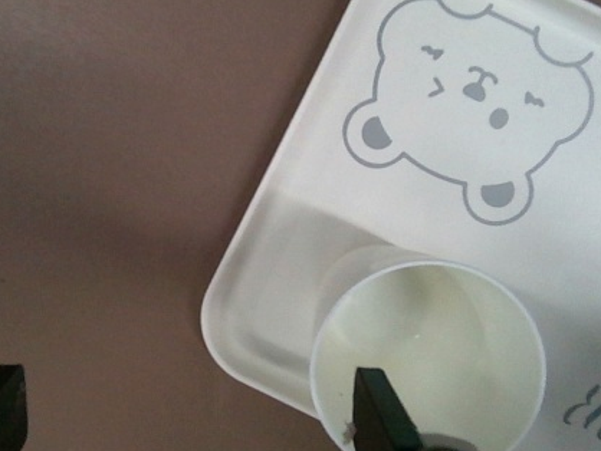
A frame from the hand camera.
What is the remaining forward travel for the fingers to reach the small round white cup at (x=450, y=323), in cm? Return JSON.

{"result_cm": 8.3}

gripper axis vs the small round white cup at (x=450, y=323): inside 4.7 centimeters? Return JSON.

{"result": false}

